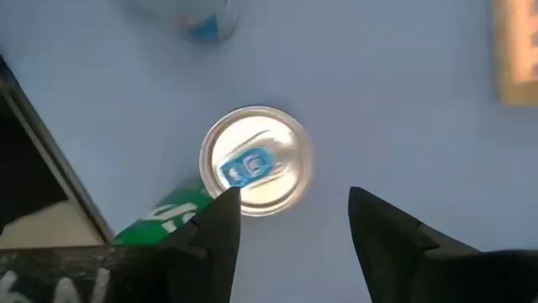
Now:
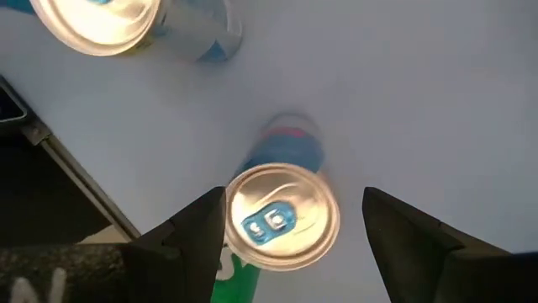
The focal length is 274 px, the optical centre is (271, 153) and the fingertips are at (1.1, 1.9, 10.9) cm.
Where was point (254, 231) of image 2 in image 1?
[231, 175]
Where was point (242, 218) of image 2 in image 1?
[222, 162]
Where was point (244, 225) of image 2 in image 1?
[223, 170]
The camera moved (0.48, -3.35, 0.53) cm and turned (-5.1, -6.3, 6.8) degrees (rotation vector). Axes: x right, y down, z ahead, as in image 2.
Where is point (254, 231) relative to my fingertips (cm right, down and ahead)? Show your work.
Same point in image 1: (231, 175)
Lens distortion: small
Corrected for the turn = (231, 175) rotated by (5.1, 6.3, -6.8) degrees = (263, 153)
Disparity in y = 153 − 231 = -78 px
Pixels from centre = 153 − 153 = 0 px
Depth = (focal length × move down − pixels from centre × move ahead) ÷ disparity = (274 × (-3.35) − 0 × 0.53) ÷ (-78) = (-917.9 − 0) ÷ (-78) = -917.9 ÷ (-78) = 11.8 cm
Right of the camera = (x − centre x) × depth ÷ focal length = (254 − 271) × 11.8 ÷ 274 = -0.7 cm
Down from the camera = (y − centre y) × depth ÷ focal length = (231 − 153) × 11.8 ÷ 274 = 3.4 cm
From the fingertips = (right, down, depth) − fingertips = (-0.7, 3.4, 11.8) − (1.1, 1.9, 10.9) = (-1.8, 1.5, 0.9) cm
Between the fingers? maybe
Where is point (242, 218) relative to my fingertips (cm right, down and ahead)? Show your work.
Same point in image 1: (222, 162)
Lens distortion: small
Corrected for the turn = (222, 162) rotated by (5.1, 6.3, -6.8) degrees = (253, 142)
Disparity in y = 142 − 218 = -76 px
Pixels from centre = 142 − 153 = -11 px
Depth = (focal length × move down − pixels from centre × move ahead) ÷ disparity = (274 × (-3.35) − (-11) × 0.53) ÷ (-76) = (-917.9 − (-5.83)) ÷ (-76) = -912.07 ÷ (-76) = 12.0 cm
Right of the camera = (x − centre x) × depth ÷ focal length = (242 − 271) × 12.0 ÷ 274 = -1.3 cm
Down from the camera = (y − centre y) × depth ÷ focal length = (218 − 153) × 12.0 ÷ 274 = 2.8 cm
From the fingertips = (right, down, depth) − fingertips = (-1.3, 2.8, 12.0) − (1.1, 1.9, 10.9) = (-2.4, 0.9, 1.1) cm
Between the fingers? maybe
